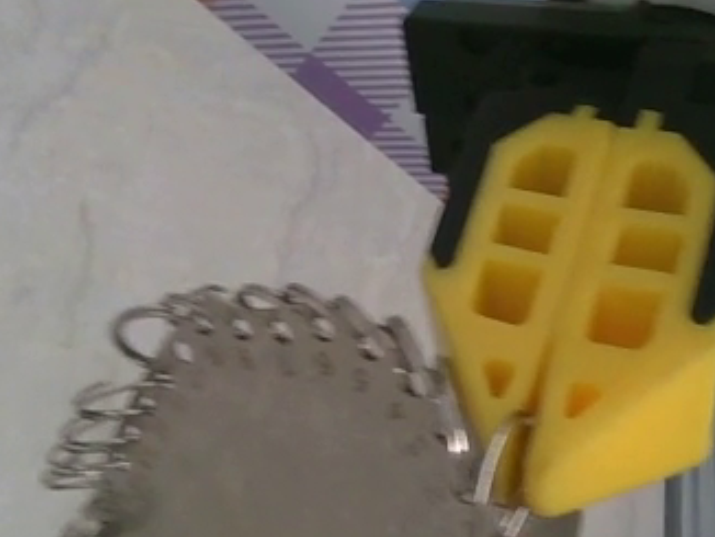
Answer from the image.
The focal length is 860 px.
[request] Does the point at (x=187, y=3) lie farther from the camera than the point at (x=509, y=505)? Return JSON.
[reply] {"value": true}
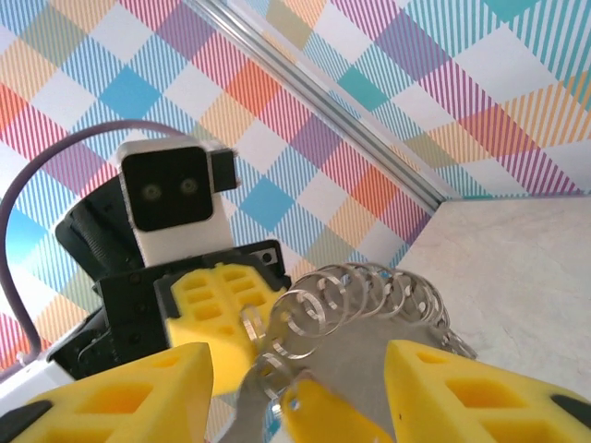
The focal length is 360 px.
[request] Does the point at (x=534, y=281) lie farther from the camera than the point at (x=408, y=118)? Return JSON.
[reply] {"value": false}
